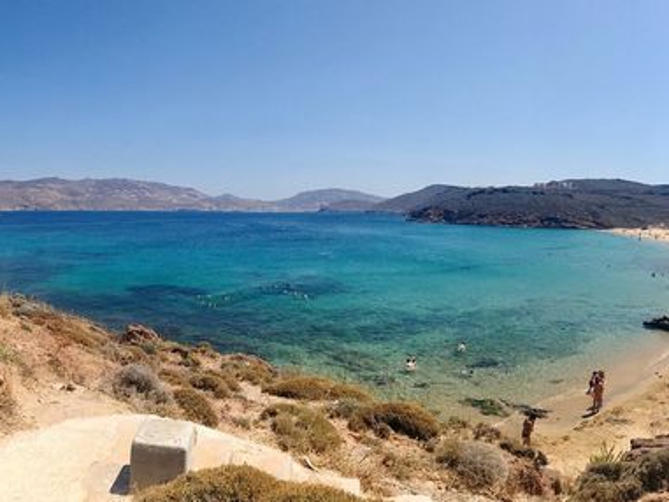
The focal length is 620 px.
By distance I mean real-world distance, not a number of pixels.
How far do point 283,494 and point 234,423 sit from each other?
606cm

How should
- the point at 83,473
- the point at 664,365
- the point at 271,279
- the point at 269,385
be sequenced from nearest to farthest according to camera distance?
the point at 83,473 < the point at 269,385 < the point at 664,365 < the point at 271,279

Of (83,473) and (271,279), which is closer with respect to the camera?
(83,473)

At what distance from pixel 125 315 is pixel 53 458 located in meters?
28.9

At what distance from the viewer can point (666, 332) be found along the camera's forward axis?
3316 cm

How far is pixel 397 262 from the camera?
73.3 metres

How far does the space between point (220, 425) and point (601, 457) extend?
8921mm

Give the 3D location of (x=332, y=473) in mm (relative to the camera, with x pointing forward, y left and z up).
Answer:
(10625, 13, -3751)

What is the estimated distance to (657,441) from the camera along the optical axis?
14.2 meters

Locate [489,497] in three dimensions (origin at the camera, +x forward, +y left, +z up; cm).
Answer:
(1093, -276, -442)

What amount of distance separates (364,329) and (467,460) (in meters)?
22.6

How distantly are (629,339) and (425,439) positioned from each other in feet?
73.8

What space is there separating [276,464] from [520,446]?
7277mm

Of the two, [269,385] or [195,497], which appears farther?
[269,385]

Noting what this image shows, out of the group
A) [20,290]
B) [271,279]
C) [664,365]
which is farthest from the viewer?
[271,279]

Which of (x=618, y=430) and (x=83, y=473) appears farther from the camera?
(x=618, y=430)

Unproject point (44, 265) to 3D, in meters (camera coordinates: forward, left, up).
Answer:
(64.66, 27.91, -1.47)

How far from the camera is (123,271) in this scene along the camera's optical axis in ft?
198

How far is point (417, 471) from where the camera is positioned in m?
11.6

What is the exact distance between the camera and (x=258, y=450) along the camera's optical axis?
1014 cm

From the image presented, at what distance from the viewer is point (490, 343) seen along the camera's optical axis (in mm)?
31066

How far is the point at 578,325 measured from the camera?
35076 mm

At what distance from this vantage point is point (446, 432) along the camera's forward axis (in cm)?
1483
